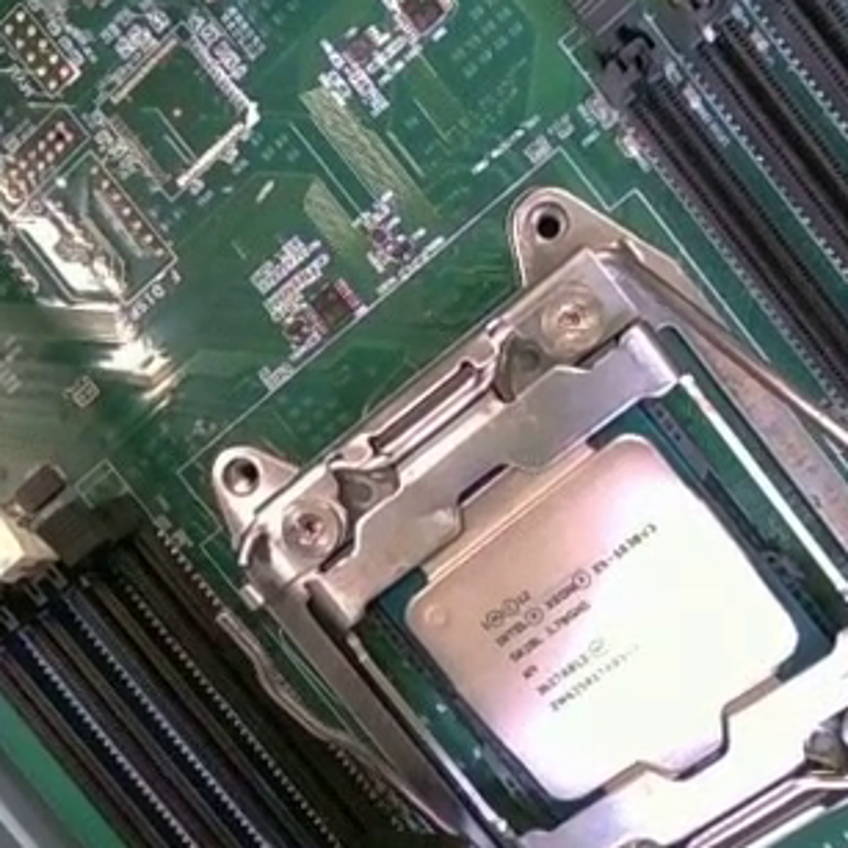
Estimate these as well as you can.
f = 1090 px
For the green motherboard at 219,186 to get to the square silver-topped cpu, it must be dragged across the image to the right.
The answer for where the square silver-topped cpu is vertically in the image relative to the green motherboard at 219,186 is down.
